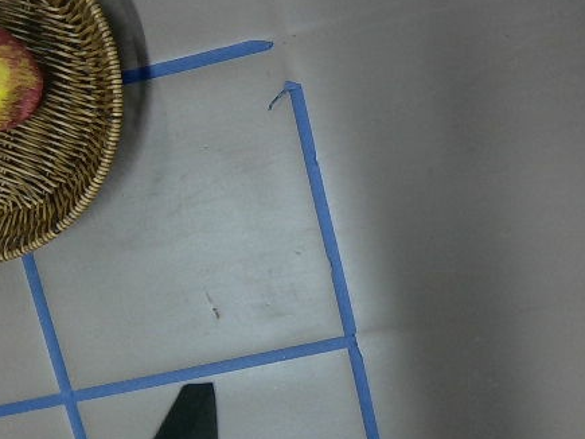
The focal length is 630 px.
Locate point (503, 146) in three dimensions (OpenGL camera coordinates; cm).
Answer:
(15.3, 5.3, -44.2)

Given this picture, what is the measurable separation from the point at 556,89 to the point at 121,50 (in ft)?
1.038

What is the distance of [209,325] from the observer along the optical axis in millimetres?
498

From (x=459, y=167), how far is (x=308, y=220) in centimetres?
11.8

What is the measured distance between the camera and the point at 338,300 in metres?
0.481

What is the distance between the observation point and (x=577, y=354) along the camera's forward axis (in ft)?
1.518

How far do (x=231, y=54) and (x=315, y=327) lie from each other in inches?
8.42

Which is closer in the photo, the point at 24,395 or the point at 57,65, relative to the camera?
the point at 57,65

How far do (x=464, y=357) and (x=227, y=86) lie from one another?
271 millimetres

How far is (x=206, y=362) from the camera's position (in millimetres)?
504

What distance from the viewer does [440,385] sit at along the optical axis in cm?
48.2

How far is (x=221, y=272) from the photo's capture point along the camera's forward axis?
1.605 ft

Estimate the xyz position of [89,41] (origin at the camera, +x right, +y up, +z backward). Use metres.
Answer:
(-0.144, 0.127, -0.457)

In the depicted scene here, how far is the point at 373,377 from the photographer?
488 millimetres

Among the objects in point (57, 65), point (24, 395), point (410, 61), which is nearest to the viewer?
point (410, 61)

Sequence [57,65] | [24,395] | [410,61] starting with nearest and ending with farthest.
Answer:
[410,61] < [57,65] < [24,395]

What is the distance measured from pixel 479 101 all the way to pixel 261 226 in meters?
0.185

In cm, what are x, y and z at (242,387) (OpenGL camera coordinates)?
(-3.8, -13.1, -50.3)

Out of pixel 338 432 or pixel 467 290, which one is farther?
pixel 338 432

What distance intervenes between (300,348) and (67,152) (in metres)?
0.228

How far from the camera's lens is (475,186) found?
1.478 ft

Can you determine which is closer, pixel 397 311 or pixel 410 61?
pixel 410 61

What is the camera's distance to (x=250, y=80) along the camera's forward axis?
1.508 ft
